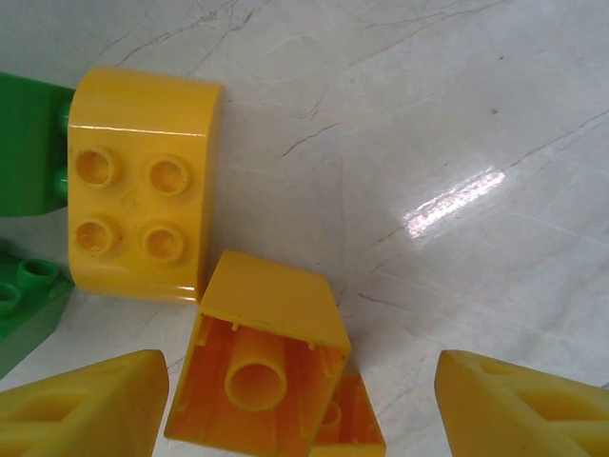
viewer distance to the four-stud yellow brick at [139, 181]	8.7 cm.
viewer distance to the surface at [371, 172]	11.0 cm.
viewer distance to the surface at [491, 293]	12.3 cm.
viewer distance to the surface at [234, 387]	8.0 cm.
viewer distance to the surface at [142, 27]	9.7 cm.
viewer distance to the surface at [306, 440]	8.1 cm.
